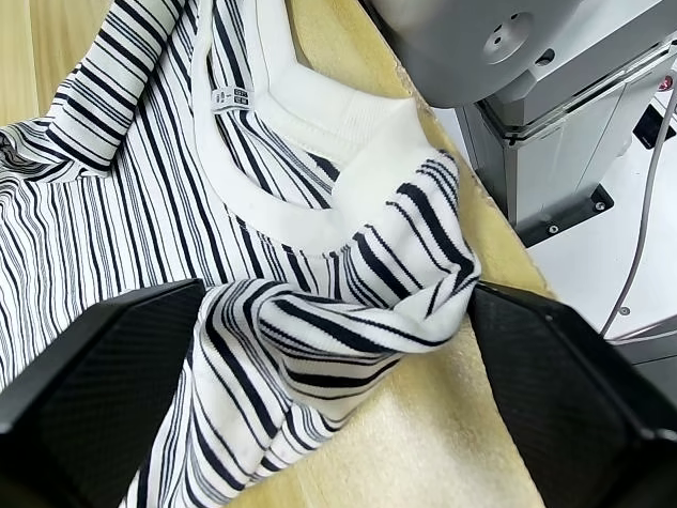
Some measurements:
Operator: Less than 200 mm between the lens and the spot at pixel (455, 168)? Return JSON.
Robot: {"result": true}
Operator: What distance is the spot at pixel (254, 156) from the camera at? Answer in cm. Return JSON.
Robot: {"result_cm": 13.2}
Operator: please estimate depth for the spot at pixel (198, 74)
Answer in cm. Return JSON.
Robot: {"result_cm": 15.3}
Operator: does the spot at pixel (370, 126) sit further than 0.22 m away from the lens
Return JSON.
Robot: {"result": false}
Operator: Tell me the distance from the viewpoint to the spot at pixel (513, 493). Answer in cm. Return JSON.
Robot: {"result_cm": 8.5}
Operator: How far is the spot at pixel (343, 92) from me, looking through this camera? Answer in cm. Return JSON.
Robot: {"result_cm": 11.2}
